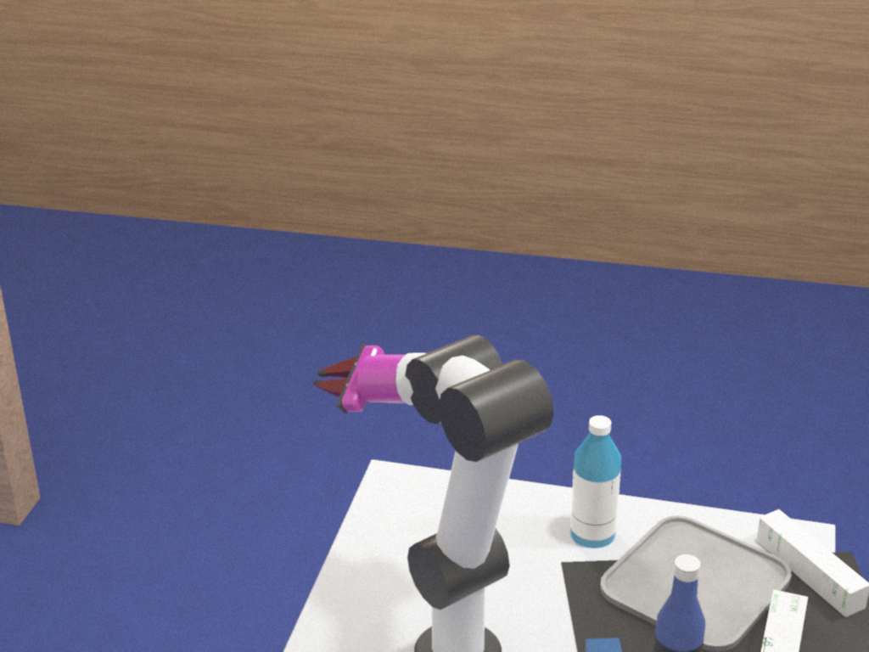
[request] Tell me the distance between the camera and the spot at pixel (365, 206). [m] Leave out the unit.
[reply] 4.51
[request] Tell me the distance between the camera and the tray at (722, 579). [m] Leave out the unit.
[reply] 2.04
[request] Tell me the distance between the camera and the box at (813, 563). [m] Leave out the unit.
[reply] 2.01
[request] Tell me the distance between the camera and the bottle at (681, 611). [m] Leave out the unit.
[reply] 1.74
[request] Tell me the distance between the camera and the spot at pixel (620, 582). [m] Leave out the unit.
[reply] 2.03
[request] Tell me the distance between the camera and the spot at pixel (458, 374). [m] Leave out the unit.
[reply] 1.71
